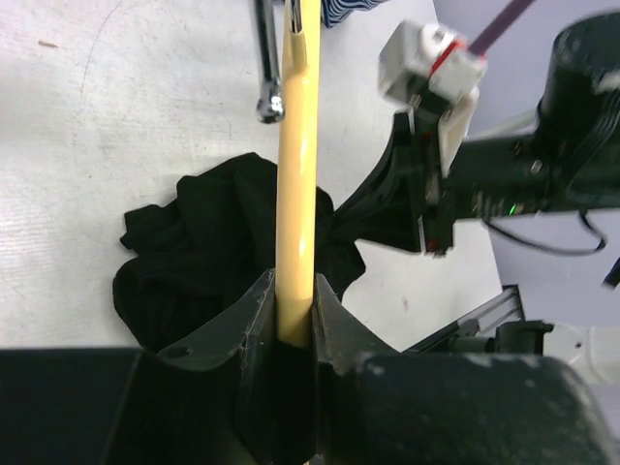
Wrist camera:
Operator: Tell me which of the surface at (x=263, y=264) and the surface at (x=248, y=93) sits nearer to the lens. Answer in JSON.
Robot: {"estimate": "surface at (x=263, y=264)"}
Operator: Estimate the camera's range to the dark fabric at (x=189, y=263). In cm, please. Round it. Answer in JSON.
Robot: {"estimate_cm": 27}
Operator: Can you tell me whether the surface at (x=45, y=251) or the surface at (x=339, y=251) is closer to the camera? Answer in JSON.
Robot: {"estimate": "surface at (x=45, y=251)"}
